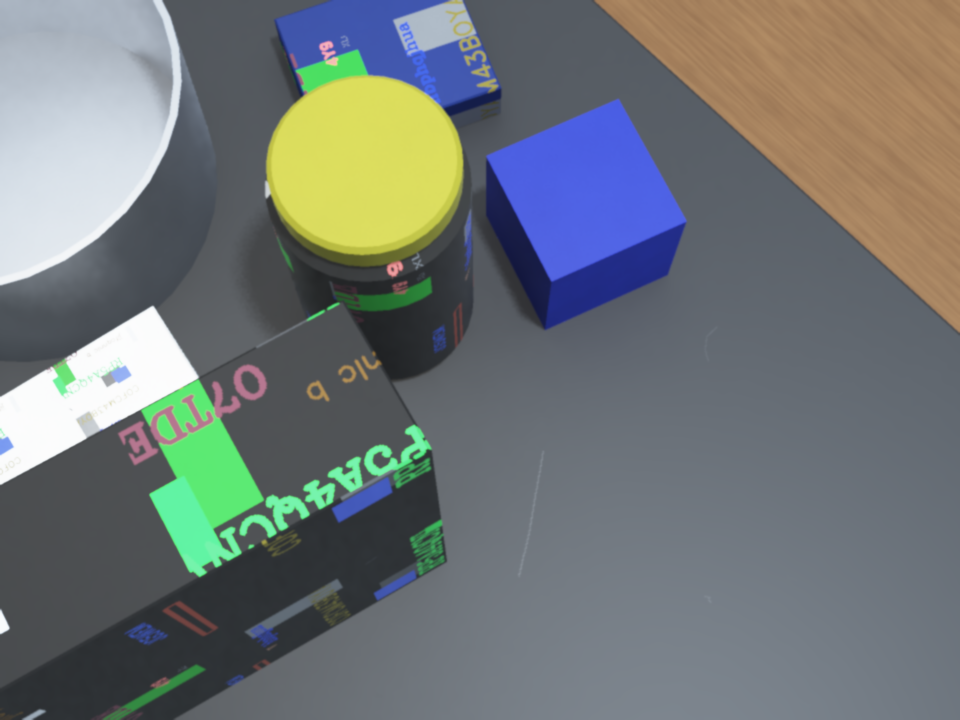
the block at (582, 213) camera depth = 0.579 meters.
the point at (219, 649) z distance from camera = 0.501 meters.
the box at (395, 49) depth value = 0.642 meters.
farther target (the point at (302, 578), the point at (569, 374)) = The point at (569, 374).
